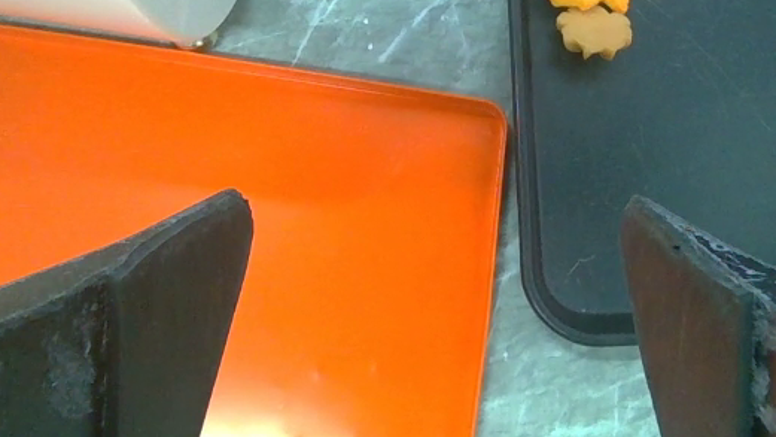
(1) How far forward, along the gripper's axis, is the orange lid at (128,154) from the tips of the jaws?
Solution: Roughly 12.3 centimeters
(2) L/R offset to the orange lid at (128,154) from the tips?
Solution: Left 17.2 centimeters
